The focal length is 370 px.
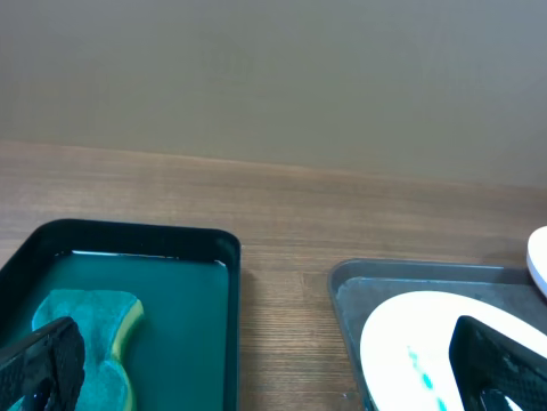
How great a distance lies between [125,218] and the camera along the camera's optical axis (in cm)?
43.2

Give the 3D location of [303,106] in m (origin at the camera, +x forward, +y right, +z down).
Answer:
(0.574, 0.046, -0.152)

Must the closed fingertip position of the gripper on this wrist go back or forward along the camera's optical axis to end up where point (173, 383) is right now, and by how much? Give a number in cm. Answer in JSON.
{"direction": "forward", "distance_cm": 16.4}

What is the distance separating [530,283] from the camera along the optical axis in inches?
16.35

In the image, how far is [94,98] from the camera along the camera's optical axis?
21.42 inches

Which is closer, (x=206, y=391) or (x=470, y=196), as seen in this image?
(x=206, y=391)

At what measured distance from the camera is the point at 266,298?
0.35 meters

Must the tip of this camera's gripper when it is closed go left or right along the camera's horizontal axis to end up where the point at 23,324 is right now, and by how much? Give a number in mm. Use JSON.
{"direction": "left", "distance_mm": 191}

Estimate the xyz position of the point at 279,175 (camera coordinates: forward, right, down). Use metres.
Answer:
(0.589, 0.010, -0.048)

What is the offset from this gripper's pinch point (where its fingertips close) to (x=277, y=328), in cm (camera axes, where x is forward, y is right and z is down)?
(22.5, 0.6, 7.2)

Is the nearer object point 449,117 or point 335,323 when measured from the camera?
point 335,323

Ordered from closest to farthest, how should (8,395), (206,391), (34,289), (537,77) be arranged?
(8,395) → (206,391) → (34,289) → (537,77)

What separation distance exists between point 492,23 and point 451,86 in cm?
9.6

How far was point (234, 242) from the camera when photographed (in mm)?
352

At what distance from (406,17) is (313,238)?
339 millimetres

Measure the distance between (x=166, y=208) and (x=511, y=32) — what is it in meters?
0.55

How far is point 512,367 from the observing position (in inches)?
2.86

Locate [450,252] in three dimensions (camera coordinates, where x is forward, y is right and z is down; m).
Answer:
(0.458, 0.218, 0.058)

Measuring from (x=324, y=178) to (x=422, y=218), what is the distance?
16.1 centimetres

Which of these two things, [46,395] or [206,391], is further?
[206,391]

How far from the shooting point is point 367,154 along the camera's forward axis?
62.4 cm

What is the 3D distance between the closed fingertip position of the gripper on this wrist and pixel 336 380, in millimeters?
218

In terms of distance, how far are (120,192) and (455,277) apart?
16.45 inches

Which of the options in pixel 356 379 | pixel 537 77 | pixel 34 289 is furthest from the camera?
pixel 537 77

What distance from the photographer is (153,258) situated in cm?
36.9

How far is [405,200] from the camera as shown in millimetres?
568

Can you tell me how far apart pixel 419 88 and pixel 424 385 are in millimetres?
444
